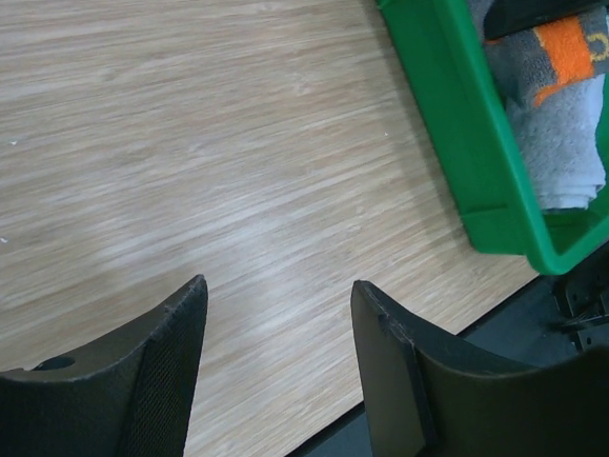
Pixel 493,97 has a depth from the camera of 23.6 cm.
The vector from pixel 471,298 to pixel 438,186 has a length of 8.4 cm.
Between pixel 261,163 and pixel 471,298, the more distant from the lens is pixel 471,298.
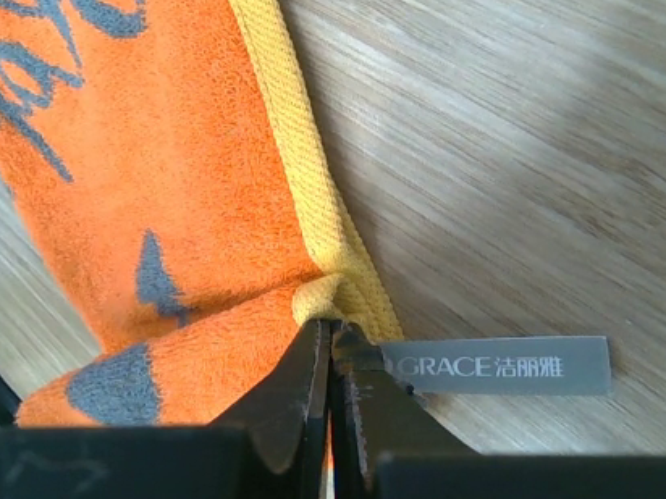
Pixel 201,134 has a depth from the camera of 16.0 cm.
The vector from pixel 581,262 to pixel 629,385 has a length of 2.6 cm.
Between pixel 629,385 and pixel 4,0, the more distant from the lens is pixel 4,0.
